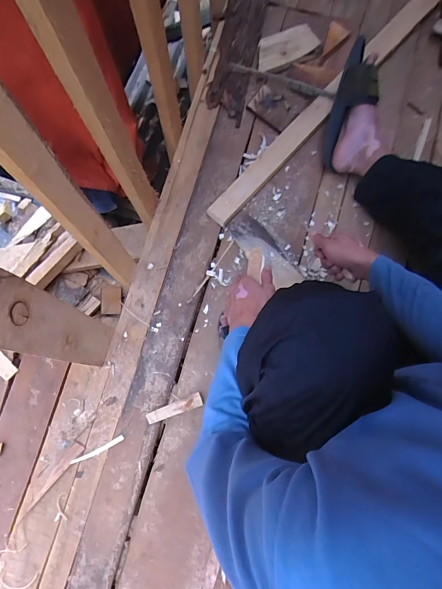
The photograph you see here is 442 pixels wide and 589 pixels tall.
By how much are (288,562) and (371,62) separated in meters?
0.91

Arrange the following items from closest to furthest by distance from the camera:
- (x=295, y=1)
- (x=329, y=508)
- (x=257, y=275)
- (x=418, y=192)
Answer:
(x=329, y=508), (x=257, y=275), (x=418, y=192), (x=295, y=1)

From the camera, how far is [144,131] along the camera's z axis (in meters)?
1.51

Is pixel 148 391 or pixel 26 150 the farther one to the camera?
pixel 148 391

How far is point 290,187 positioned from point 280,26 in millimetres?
414

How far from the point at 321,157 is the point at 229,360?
59.2 cm

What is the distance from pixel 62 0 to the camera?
0.39 meters

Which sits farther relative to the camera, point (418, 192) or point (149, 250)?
point (149, 250)

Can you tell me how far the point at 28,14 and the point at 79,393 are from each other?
627mm

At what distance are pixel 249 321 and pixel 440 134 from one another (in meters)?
0.73

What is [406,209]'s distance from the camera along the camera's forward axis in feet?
2.36

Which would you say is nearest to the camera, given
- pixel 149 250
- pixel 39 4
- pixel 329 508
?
pixel 329 508

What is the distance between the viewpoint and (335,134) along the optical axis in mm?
809

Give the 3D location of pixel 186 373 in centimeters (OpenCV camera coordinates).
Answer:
(-7.8, 18.2, 73.6)

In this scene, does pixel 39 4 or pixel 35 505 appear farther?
pixel 35 505

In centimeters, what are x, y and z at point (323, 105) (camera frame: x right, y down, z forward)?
(24.1, -43.6, 83.6)

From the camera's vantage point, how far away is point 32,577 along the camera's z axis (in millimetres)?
630

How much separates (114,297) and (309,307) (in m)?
0.96

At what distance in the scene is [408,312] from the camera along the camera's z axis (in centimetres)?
51.8

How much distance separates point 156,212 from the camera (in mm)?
832

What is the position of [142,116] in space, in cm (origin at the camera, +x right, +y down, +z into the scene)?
(-32.6, -73.1, 148.0)

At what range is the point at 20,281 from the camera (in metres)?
0.41

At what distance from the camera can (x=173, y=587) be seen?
0.62 m
